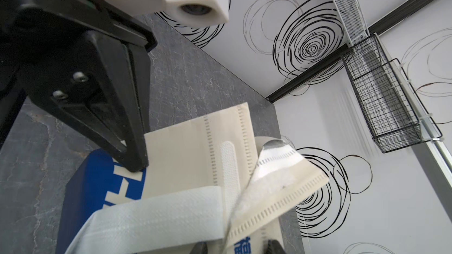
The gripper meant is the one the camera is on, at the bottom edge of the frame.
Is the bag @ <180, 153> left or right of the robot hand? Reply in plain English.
The bag @ <180, 153> is positioned to the gripper's left.
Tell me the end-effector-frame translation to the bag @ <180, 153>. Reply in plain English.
Measured from the fingertips in the tool frame, the bag @ <180, 153> lies 4.0 cm to the left, 2.9 cm up and 4.4 cm forward.
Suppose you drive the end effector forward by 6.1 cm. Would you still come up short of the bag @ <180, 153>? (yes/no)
no
